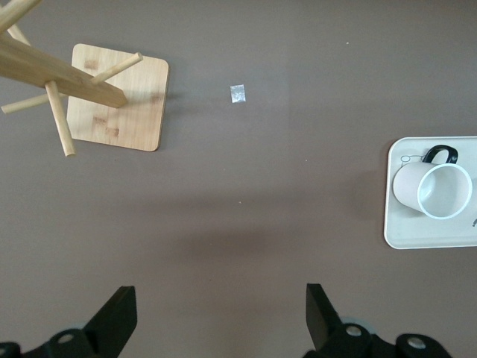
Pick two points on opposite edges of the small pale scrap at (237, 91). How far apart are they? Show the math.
Actual size ≈ 3.1 cm
Endpoints: (236, 85), (239, 102)
Size in pixels = √((239 - 236)² + (102 - 85)²) = 17 px
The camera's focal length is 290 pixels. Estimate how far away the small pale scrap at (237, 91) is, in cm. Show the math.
Depth = focal length · actual size / size in pixels = 290 · 3.1 / 17 = 52.9 cm
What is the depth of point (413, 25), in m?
0.51
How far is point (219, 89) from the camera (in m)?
0.51
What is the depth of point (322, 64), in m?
0.52
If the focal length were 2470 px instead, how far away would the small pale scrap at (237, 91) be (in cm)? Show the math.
Depth = focal length · actual size / size in pixels = 2470 · 3.1 / 17 = 450.4 cm
